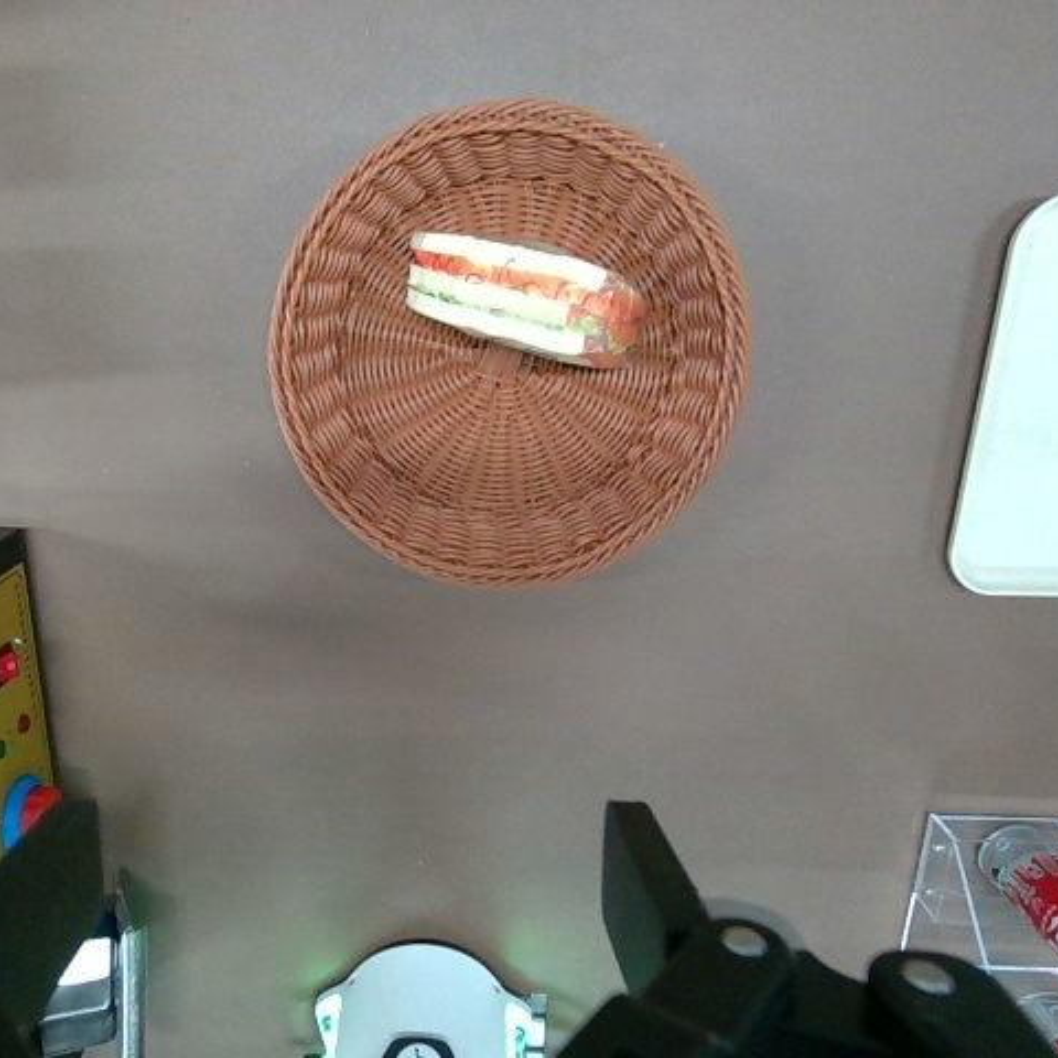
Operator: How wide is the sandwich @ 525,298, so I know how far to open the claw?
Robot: 5.2 cm
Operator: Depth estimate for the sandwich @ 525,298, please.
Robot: 45.8 cm
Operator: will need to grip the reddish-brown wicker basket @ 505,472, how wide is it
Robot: 29.3 cm
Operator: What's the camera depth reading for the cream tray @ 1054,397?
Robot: 56.4 cm
